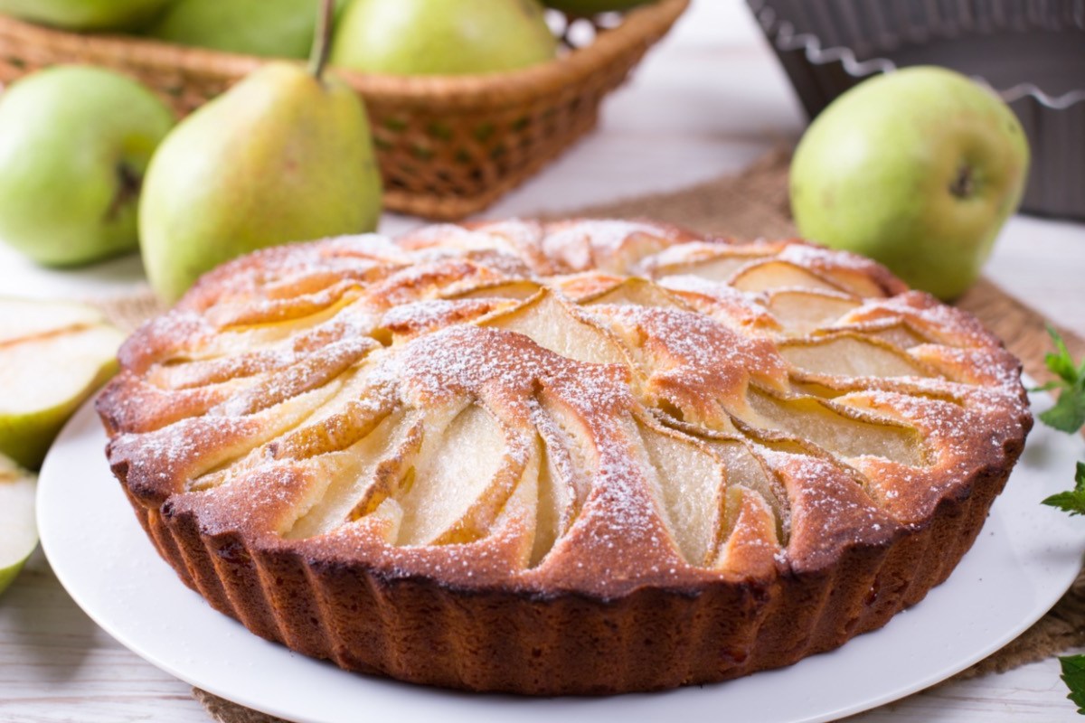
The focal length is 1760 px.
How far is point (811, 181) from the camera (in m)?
0.63
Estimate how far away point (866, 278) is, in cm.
52.0
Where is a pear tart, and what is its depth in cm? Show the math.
Position in the image: (560, 447)
Edges: (110, 447), (1015, 455)
Span in pixels = sqrt((1015 - 110)**2 + (455 - 447)**2) = 905 px
True span ~ 22.5 cm
Depth = focal length * true span / span in pixels = 1760 * 22.5 / 905 = 43.8 cm
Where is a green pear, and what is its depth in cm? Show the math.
Position in the image: (912, 175)
Edges: (791, 180), (1027, 172)
Span in pixels = sqrt((1027 - 791)**2 + (180 - 172)**2) = 236 px
True span ~ 8.2 cm
Depth = focal length * true span / span in pixels = 1760 * 8.2 / 236 = 61.2 cm
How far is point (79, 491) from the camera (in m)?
0.47
